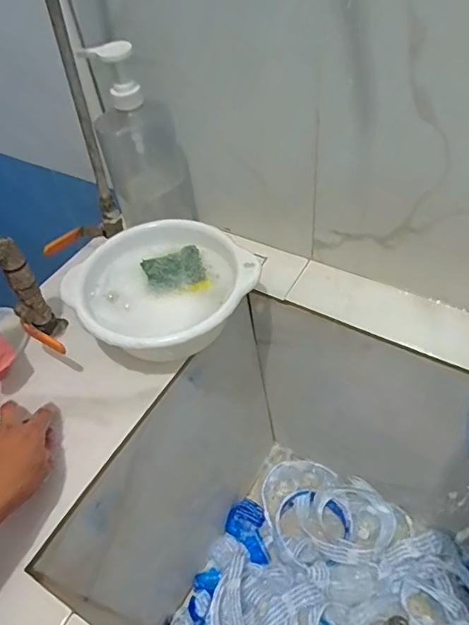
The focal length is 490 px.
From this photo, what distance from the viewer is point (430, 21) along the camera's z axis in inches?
16.52

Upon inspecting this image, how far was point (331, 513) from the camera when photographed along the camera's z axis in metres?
0.847

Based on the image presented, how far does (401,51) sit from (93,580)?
25.17 inches

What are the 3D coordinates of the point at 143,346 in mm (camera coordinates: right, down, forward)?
(-97, 36, 522)

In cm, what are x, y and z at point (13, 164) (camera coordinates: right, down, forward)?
(-67.7, -45.5, 149.8)

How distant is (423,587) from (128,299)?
2.082ft

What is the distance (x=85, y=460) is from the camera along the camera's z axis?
0.522 meters

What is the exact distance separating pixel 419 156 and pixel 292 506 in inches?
24.56

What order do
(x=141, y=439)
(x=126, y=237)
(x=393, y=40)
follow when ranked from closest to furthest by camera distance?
1. (x=393, y=40)
2. (x=141, y=439)
3. (x=126, y=237)

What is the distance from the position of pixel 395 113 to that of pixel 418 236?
155mm

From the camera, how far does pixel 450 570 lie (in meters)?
0.766

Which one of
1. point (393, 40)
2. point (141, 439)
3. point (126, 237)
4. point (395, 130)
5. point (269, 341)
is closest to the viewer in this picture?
point (393, 40)

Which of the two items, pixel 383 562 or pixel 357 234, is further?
pixel 383 562

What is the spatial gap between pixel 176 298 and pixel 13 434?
9.07 inches

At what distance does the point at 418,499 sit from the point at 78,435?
23.16 inches

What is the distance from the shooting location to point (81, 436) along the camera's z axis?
550mm

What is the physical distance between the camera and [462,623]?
2.345ft

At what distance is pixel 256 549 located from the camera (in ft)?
2.658

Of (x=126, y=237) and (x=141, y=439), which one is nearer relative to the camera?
(x=141, y=439)

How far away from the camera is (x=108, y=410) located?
1.853 ft

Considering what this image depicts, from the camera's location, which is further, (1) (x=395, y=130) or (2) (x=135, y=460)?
(2) (x=135, y=460)

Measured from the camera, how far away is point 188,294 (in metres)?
0.601

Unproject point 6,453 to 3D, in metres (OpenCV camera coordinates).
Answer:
(-0.204, 0.126, 0.436)
